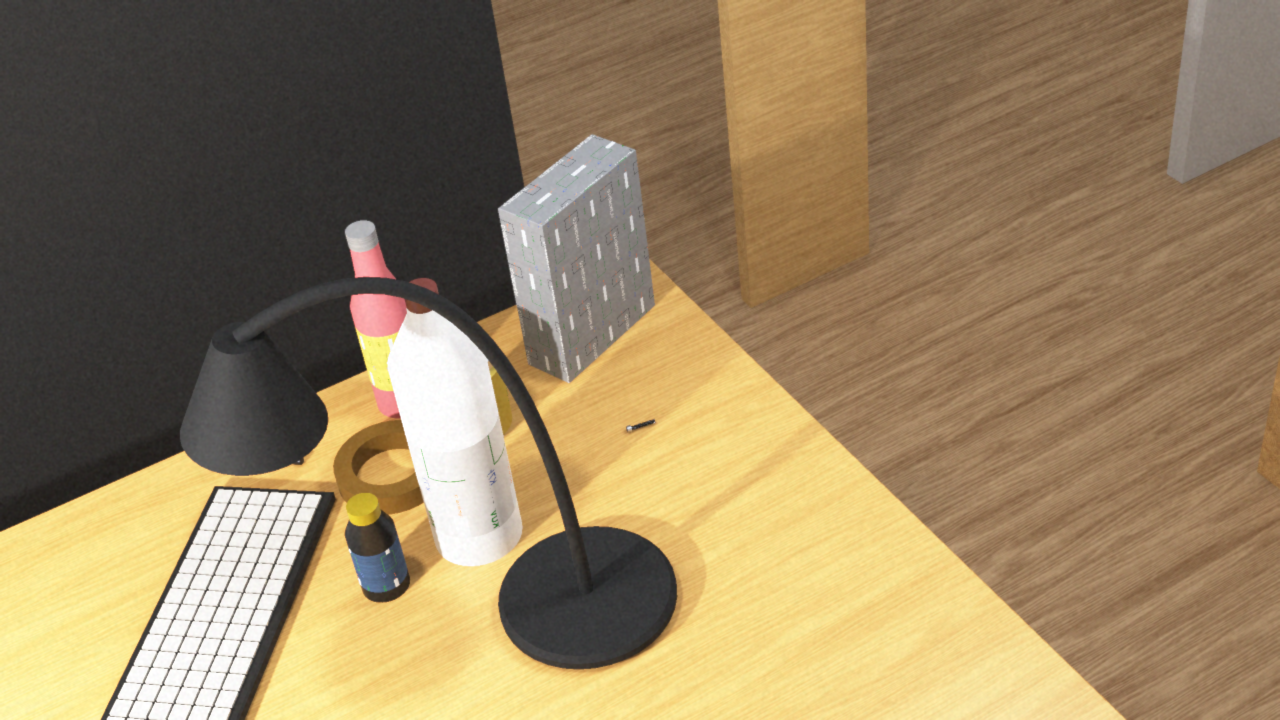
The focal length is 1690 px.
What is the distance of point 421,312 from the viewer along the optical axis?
1465 millimetres

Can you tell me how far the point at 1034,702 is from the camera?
57.19 inches

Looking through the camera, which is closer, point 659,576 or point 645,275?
point 659,576

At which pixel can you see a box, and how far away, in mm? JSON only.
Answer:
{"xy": [578, 256], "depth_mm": 1752}

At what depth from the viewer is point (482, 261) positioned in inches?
92.32

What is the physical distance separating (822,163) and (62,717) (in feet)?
6.351

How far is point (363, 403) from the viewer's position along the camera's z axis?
1.833 meters

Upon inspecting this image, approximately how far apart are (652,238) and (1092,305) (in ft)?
2.902

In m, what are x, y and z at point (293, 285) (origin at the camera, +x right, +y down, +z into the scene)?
(-0.452, -0.097, 2.203)

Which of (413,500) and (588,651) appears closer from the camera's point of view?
(588,651)

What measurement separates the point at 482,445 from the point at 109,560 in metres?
0.432

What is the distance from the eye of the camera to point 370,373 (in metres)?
1.781

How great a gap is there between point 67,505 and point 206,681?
0.329 metres

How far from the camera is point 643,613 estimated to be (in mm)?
1548

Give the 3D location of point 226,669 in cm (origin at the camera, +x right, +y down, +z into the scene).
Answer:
(-38.0, 28.4, 155.0)

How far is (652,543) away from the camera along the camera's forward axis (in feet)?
5.305

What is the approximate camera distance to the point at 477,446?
154.4 centimetres

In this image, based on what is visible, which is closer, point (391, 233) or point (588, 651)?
point (588, 651)
